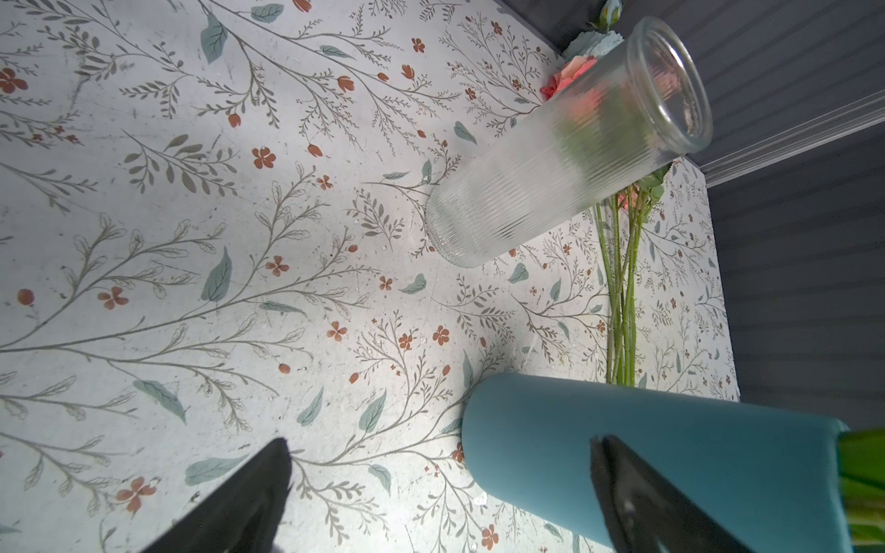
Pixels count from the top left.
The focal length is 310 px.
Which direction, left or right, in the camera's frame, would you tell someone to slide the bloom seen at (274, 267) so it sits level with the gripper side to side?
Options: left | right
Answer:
right
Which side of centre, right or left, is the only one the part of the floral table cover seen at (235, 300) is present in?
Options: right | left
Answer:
left
